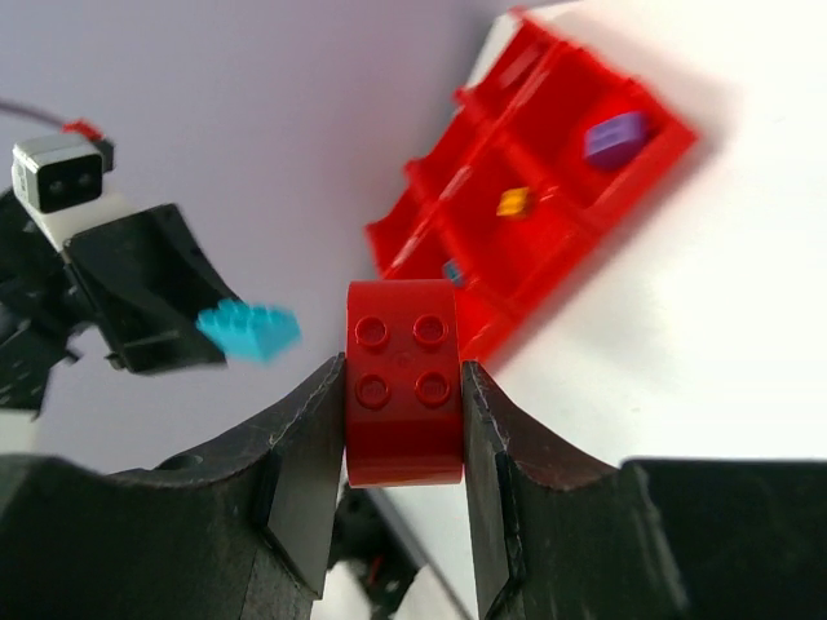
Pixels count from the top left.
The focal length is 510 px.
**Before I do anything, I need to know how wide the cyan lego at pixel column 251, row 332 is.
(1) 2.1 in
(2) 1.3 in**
2

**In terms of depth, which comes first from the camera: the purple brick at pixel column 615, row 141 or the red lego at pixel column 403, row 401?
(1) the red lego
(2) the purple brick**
1

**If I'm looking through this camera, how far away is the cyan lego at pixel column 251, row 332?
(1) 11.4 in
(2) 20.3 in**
1

